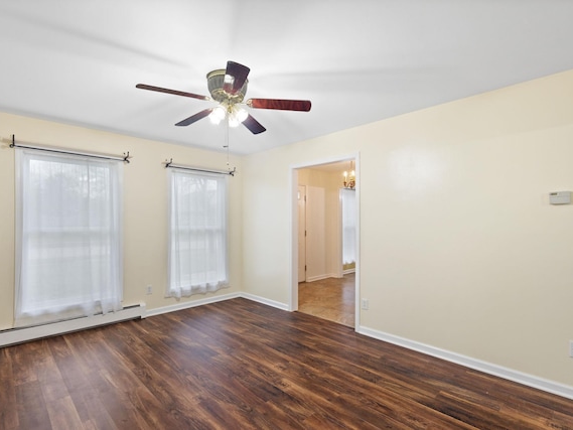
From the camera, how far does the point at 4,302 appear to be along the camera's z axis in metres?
3.08

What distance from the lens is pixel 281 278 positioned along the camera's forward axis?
453cm

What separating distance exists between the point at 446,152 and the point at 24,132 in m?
4.62

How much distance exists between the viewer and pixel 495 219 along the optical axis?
260cm

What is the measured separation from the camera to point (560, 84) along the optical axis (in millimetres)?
2314

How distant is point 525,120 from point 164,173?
14.1 ft

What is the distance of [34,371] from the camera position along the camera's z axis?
255 cm

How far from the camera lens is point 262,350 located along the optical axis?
3.01m

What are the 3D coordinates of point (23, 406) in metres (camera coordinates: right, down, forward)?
(-1.94, 1.41, 2.07)

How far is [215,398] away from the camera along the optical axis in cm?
221

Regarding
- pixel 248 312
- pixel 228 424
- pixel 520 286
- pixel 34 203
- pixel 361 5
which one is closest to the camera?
pixel 361 5

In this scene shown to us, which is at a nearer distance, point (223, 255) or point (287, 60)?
point (287, 60)

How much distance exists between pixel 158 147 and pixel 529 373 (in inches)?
194

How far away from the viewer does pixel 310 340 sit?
3282 millimetres

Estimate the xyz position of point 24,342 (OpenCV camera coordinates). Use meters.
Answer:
(-2.92, 1.42, 3.13)

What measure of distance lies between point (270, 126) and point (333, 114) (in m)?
0.83

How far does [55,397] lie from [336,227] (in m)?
5.76

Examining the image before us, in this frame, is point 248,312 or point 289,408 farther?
point 248,312

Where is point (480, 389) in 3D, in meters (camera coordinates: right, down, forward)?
(1.57, 1.41, 2.34)

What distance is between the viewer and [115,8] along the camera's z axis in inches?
62.8

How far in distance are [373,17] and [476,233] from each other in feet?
6.89

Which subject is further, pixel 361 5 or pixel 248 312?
pixel 248 312

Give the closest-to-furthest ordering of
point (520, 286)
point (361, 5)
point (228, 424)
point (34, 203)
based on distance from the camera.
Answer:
point (361, 5), point (228, 424), point (520, 286), point (34, 203)
